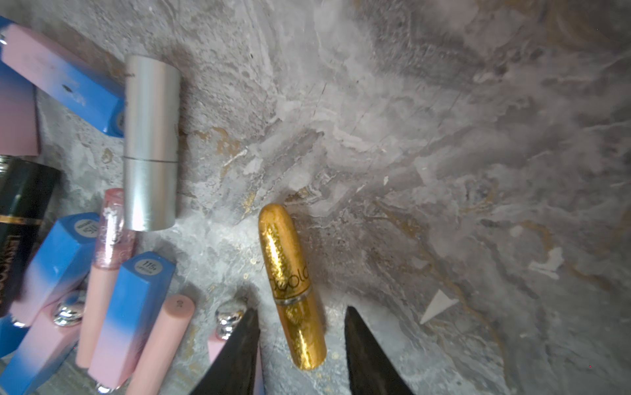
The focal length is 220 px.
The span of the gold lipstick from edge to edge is 1.8 centimeters.
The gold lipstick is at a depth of 9.6 centimeters.
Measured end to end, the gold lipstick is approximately 7.3 centimeters.
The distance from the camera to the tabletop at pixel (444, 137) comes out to 9.6 centimeters.
